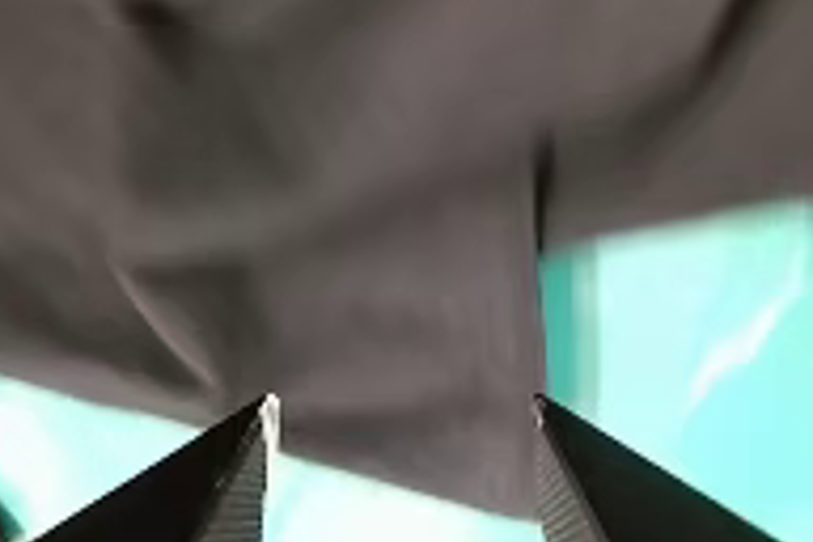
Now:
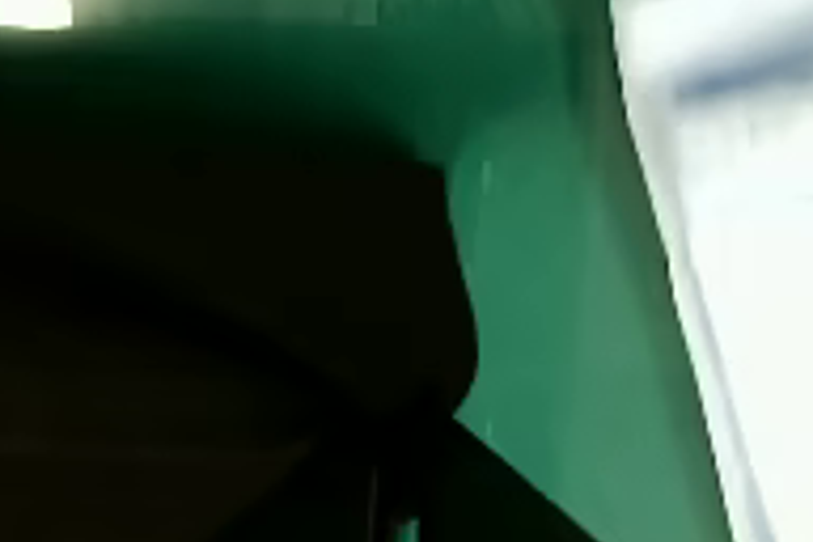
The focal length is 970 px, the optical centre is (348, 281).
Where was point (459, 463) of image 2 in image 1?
on the gripper
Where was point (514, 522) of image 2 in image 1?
on the gripper
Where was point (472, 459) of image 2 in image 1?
on the gripper
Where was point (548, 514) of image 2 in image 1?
on the gripper
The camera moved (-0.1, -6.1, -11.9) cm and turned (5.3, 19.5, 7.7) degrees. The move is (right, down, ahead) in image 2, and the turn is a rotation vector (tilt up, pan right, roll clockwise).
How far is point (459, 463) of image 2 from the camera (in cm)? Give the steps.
In image 1: it moves with the camera, so can't triangulate
Depth ~ 13.8 cm
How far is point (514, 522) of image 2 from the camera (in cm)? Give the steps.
In image 1: it moves with the camera, so can't triangulate
Depth ~ 11.8 cm
